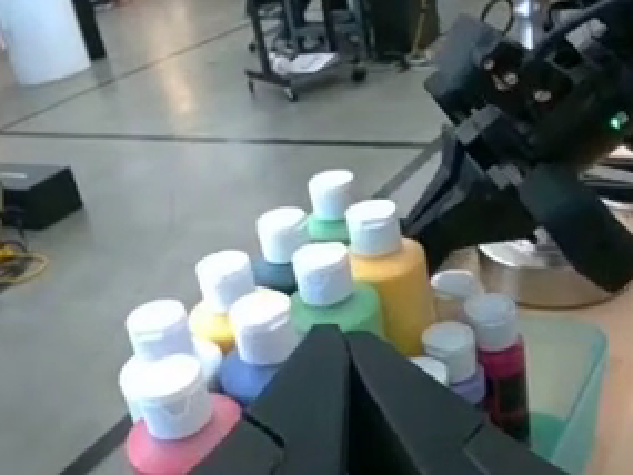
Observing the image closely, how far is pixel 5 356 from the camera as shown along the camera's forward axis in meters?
2.364

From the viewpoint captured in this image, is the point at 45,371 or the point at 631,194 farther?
the point at 45,371

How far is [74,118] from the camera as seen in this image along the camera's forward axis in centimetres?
504.6

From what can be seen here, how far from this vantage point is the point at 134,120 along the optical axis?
4.698 m

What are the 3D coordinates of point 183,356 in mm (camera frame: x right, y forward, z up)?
(-56, 296, -49)

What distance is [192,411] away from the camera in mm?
280

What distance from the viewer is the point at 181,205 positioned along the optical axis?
3.250 m

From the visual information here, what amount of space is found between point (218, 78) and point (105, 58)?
1806mm

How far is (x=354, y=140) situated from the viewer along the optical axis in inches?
140.68

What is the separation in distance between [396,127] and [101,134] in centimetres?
203.2

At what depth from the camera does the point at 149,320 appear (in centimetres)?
32.5

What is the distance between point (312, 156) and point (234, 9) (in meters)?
4.007

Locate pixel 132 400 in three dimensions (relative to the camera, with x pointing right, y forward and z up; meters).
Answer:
(-0.078, 0.300, -0.069)

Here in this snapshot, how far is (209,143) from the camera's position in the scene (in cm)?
396.9

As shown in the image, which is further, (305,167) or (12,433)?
(305,167)

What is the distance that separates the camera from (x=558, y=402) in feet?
1.466

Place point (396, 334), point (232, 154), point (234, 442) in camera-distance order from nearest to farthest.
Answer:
point (234, 442) → point (396, 334) → point (232, 154)

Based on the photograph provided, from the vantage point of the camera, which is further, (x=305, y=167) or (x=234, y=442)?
(x=305, y=167)

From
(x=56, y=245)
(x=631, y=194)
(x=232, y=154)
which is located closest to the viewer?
(x=631, y=194)

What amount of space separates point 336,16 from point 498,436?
16.615ft

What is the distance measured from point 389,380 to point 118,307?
254.5cm

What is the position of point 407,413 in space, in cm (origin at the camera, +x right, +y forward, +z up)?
(1.0, 7.8, -1.9)

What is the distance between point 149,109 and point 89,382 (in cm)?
307.3
